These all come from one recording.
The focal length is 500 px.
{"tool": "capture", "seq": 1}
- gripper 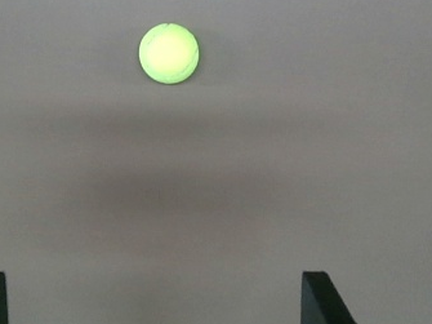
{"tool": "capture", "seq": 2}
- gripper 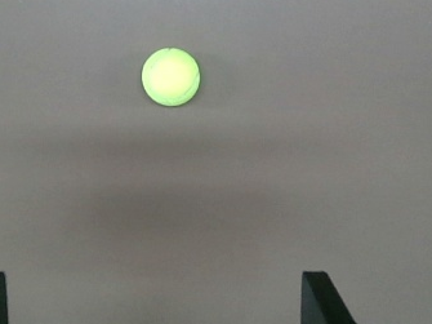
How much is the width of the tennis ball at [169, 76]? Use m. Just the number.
0.066
